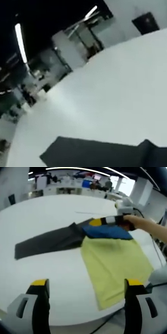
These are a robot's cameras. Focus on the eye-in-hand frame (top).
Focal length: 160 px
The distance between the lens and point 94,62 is 132 cm.
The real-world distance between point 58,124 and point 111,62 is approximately 50 cm.
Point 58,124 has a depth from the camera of 55 cm.
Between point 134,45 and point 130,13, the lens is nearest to point 134,45.
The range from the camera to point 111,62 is 90 cm.
